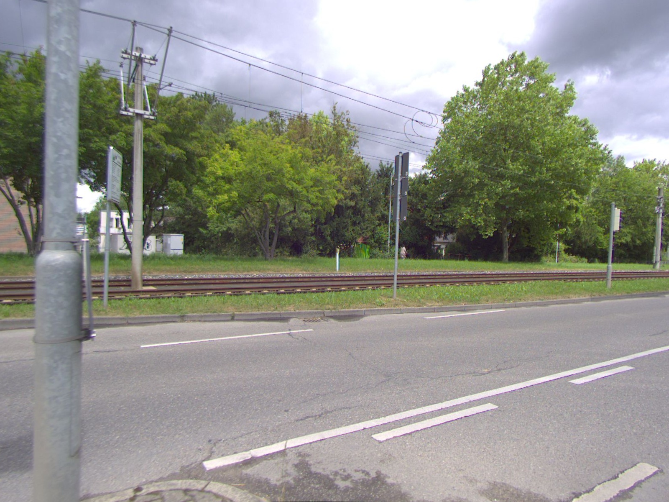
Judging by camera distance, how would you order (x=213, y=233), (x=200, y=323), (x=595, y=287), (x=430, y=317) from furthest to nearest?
1. (x=213, y=233)
2. (x=595, y=287)
3. (x=430, y=317)
4. (x=200, y=323)

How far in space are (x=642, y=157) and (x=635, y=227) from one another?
66.5ft

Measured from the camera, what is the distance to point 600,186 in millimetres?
65070

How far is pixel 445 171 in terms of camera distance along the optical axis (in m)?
39.4

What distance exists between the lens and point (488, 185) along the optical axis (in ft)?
116

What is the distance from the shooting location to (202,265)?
18.3m

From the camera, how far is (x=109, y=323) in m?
7.39

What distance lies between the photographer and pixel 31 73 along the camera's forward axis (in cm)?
143

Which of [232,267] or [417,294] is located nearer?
[417,294]

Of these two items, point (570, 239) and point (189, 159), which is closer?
point (189, 159)

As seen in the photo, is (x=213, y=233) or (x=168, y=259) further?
(x=213, y=233)

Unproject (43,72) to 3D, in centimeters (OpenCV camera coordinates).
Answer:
(-104, -61, 143)

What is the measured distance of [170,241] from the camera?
34.9m

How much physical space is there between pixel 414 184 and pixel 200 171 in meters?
24.8

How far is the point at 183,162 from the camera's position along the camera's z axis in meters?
20.5

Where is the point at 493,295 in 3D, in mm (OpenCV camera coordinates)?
(4590, 1232, 12117)

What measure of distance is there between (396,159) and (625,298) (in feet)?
30.5

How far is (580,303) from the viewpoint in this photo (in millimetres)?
12197

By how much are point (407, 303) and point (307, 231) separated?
24801mm

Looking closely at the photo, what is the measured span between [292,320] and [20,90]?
7171 millimetres

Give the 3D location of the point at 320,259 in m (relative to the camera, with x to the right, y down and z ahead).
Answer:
(-0.89, 0.53, 24.66)

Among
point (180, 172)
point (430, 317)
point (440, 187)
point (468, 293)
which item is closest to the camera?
point (430, 317)

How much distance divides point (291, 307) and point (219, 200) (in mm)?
13085
